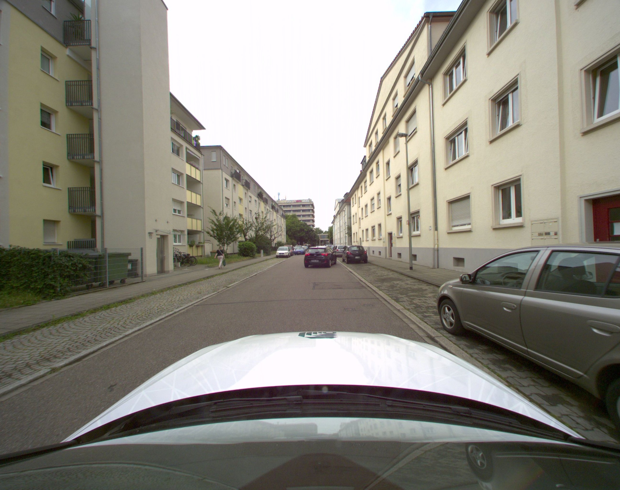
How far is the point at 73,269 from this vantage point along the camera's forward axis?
7.52 metres

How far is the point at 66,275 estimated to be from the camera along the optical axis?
7299 millimetres

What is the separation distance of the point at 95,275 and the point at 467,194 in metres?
14.8

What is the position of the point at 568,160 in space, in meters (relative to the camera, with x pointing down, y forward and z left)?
(-2.10, 5.93, -6.50)

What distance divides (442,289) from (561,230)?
188 inches

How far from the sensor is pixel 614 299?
1797 mm

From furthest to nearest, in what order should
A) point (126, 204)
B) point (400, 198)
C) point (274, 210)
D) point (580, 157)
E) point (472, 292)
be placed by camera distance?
point (274, 210), point (400, 198), point (126, 204), point (580, 157), point (472, 292)

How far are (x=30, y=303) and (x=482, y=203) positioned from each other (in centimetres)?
1472

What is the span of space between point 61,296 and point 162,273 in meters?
6.79

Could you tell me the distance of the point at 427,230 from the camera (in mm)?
12950

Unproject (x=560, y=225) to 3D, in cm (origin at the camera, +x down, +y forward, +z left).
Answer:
(-47, 606, -644)

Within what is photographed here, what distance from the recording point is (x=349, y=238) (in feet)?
162

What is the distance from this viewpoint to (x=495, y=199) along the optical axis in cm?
827

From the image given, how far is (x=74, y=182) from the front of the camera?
41.3 feet

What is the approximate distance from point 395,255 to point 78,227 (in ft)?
65.7

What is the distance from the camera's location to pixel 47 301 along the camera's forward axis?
672cm

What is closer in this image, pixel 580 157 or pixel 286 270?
pixel 580 157

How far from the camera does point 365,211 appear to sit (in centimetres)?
3057

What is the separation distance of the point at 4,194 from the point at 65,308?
8228 millimetres

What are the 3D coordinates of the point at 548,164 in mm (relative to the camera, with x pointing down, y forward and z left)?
(-2111, 6301, -6366)

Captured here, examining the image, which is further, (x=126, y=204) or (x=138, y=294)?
(x=126, y=204)

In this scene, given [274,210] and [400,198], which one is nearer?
[400,198]

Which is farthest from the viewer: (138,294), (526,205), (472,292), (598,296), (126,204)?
(126,204)
